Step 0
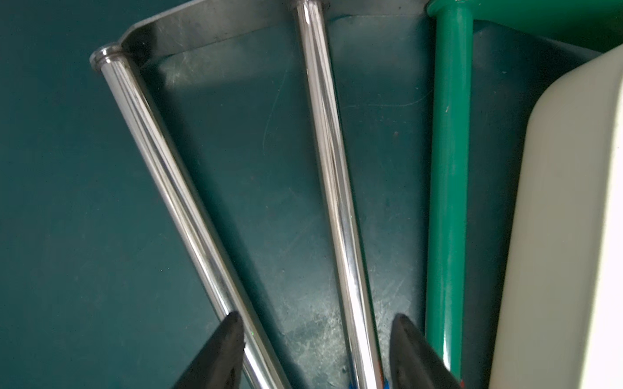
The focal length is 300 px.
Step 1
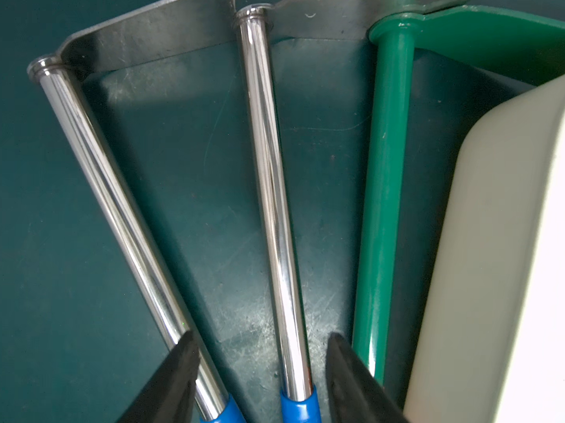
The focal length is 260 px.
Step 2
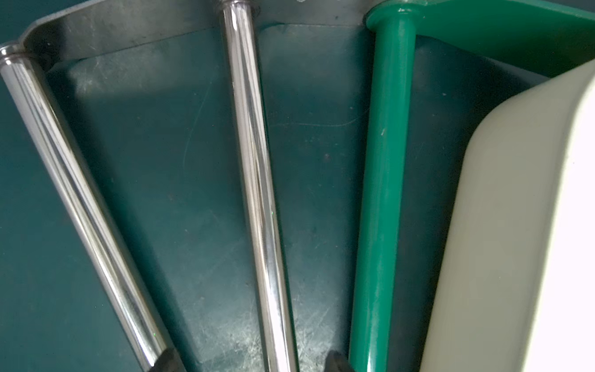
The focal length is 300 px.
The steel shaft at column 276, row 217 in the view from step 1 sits 17.0cm from the camera.
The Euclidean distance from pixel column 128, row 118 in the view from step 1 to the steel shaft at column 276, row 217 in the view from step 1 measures 12.6cm.
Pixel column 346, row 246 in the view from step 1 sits 20.1cm from the camera.
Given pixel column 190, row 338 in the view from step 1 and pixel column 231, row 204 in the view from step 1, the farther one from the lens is pixel column 231, row 204 in the view from step 1.
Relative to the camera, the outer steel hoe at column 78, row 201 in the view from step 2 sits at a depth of 15.1cm.
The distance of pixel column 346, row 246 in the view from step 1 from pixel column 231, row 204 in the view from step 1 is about 9.0cm.
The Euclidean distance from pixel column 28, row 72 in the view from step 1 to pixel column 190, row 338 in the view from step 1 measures 17.7cm.
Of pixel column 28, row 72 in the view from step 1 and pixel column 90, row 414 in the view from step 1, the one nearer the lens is pixel column 28, row 72 in the view from step 1.
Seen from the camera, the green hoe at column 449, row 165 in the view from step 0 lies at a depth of 18.2cm.
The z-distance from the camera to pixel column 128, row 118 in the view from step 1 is 18.0cm.
